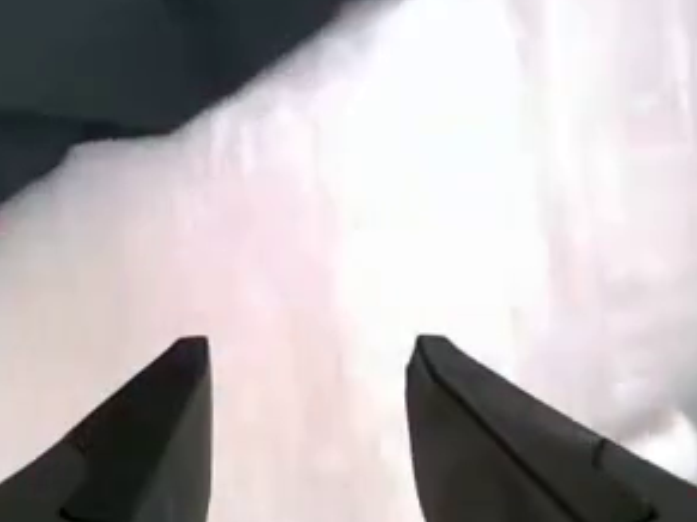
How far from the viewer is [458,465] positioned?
8.8 centimetres

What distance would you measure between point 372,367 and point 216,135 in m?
0.122

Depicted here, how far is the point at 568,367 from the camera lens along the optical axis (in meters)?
0.357

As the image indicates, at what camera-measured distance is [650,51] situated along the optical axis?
344 mm

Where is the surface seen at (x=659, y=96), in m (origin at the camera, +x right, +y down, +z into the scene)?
(0.129, -0.070, 0.347)

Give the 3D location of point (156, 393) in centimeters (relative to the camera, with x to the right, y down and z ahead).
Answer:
(-2.1, 1.4, 8.3)

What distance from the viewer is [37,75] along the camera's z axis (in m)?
0.299

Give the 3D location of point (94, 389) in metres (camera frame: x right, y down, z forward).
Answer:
(-0.113, 0.057, 0.334)

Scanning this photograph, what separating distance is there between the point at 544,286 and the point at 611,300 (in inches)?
1.18

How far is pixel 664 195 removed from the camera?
1.156ft

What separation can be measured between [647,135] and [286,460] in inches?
8.25

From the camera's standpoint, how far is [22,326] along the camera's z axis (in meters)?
0.327

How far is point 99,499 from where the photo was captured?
60 mm

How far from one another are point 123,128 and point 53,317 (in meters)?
0.090

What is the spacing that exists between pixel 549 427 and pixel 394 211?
0.262 metres

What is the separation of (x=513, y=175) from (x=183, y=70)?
0.482 feet

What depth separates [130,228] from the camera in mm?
328

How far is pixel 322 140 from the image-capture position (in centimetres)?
33.3
